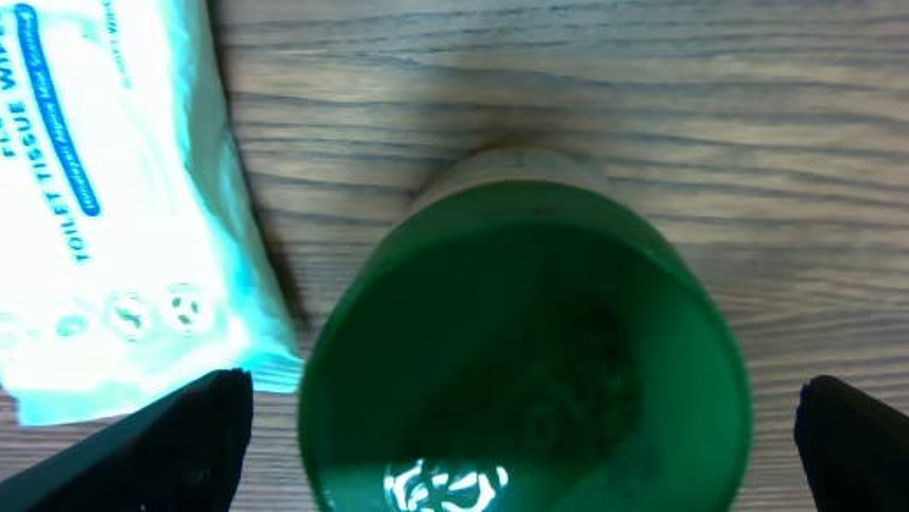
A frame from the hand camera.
Query: In the picture, would the wipes pack at (129, 299) be moved right or left to get to the green-lidded jar at (507, 312)?
Result: right
Query: The wipes pack at (129, 299) is staying where it is; to get the green-lidded jar at (507, 312) there, must it go farther from the camera or closer to it?
Result: farther
